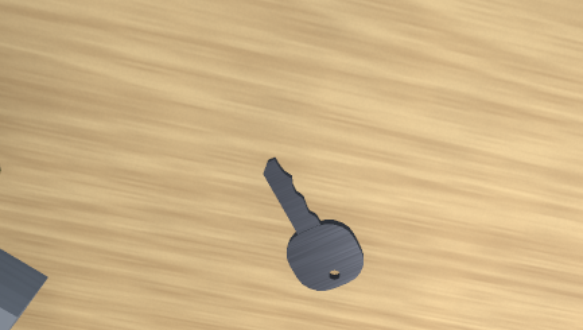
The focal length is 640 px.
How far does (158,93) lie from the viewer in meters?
0.210

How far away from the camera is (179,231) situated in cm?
22.9

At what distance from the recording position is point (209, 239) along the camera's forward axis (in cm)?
22.9

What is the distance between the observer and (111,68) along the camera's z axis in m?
0.208

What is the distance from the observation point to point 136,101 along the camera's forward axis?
21.2 centimetres

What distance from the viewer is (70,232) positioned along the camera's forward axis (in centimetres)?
23.2

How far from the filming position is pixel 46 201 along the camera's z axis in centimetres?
22.8

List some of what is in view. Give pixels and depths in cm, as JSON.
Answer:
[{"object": "key", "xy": [314, 237], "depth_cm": 22.1}]
